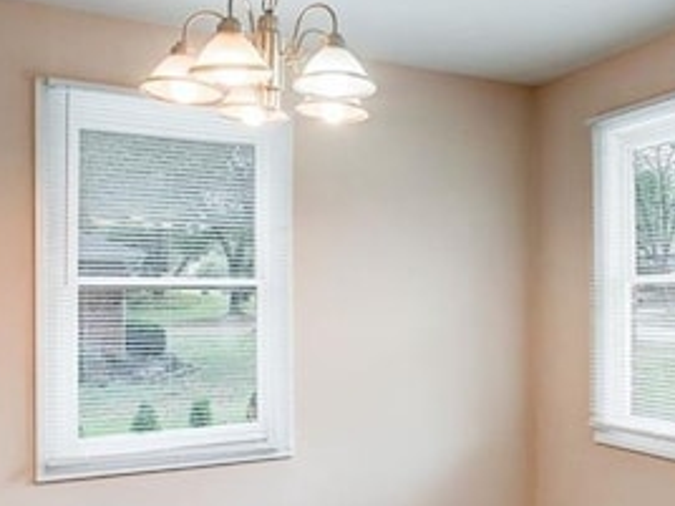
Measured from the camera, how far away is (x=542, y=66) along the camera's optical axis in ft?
13.5

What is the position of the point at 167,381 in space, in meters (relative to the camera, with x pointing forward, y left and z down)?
(3.70, 0.71, 0.57)

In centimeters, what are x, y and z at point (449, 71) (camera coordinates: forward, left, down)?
(427, -59, -91)

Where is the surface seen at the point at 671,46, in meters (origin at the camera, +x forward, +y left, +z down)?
(3.48, -1.45, -0.91)

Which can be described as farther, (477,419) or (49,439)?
(477,419)

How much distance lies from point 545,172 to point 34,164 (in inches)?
95.0

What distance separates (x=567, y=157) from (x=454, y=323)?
1049mm

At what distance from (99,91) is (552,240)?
87.2 inches

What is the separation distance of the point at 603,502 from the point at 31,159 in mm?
2902

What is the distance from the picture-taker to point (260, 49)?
2.23 m

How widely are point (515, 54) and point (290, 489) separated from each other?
231 cm

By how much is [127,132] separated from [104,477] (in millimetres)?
1423

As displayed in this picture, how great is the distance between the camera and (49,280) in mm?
3525

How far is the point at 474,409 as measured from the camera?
166 inches

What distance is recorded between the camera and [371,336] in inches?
159

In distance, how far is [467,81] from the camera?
171 inches

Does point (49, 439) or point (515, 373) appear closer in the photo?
point (49, 439)

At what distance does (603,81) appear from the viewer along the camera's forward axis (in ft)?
12.9

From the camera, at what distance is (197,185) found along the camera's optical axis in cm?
380

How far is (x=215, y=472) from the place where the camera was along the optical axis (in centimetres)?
369
